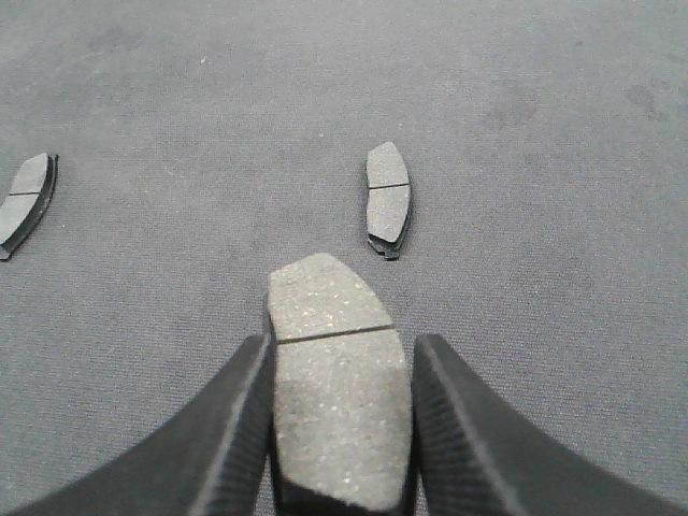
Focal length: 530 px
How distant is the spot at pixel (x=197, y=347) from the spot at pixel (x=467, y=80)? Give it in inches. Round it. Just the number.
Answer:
13
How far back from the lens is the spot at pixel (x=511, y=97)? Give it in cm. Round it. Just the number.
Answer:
48
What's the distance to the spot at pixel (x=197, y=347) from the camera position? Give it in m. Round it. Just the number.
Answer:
0.39
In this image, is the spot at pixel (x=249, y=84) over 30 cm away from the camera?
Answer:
Yes.
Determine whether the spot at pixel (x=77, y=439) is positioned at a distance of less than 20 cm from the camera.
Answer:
No.
